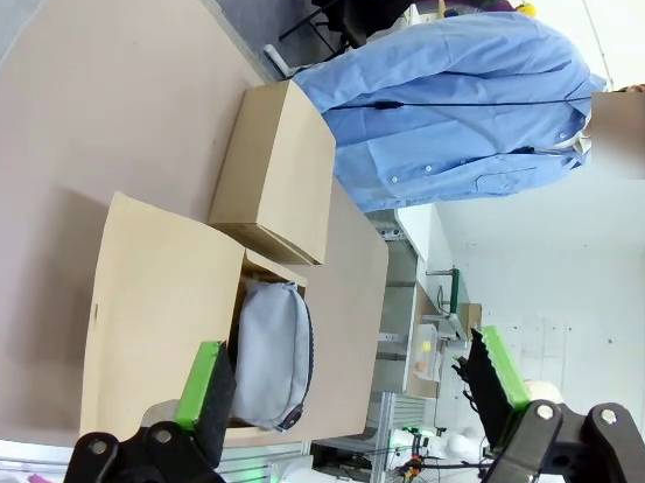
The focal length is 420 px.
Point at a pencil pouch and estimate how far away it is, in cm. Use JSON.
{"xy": [272, 354], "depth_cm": 58.0}
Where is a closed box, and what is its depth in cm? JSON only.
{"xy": [277, 174], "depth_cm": 58.6}
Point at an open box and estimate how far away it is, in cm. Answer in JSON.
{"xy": [155, 314], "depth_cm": 39.3}
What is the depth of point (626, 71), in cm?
214.0
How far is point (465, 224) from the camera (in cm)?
348.8
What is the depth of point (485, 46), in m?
0.728
